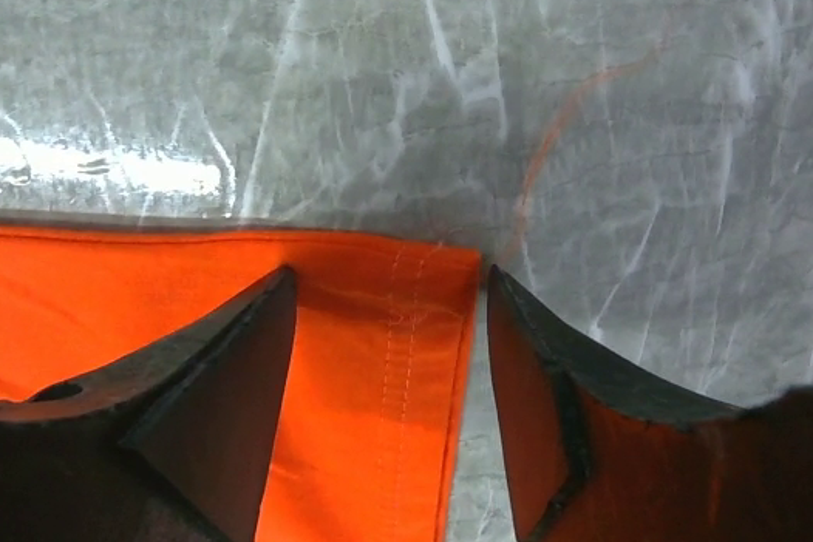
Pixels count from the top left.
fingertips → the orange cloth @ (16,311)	0.096 m
